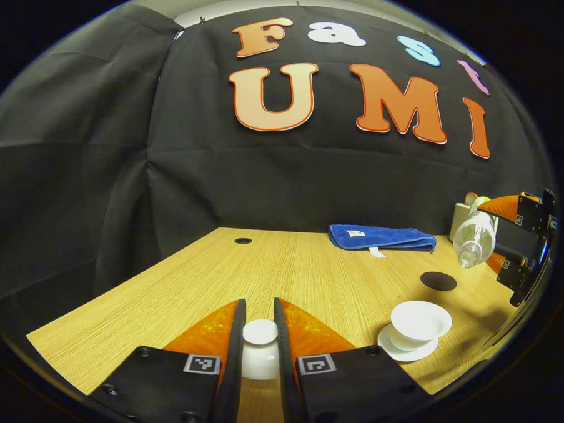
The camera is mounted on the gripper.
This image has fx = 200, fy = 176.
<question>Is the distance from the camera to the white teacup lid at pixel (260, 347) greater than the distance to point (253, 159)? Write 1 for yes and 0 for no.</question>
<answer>0</answer>
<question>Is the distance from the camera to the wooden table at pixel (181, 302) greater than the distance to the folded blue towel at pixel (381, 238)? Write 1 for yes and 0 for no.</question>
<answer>0</answer>
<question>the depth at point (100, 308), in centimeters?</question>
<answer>17.2 centimeters</answer>
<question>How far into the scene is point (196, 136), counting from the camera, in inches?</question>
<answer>24.2 inches</answer>
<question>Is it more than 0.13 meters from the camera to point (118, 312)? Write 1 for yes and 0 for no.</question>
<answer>1</answer>
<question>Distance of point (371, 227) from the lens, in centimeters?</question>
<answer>65.3 centimeters</answer>
